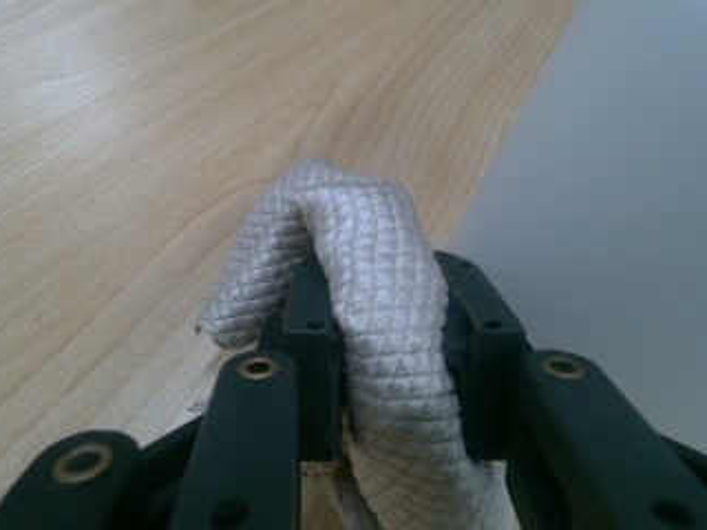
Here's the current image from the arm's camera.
The depth of point (332, 453) is 8 cm.
The range from the camera to point (215, 131) is 20 cm.
The picture puts point (133, 272) at a depth of 15 cm.
From the look of it, point (374, 138) is 21 cm from the camera.
Point (29, 416) is at a depth of 12 cm.
A straight line from point (332, 453) to point (133, 272) would be 10 cm long.
Checking point (438, 89) against point (562, 43), the farther from the camera turns out to be point (562, 43).
The distance from point (374, 138) to point (29, 416) is 16 cm.
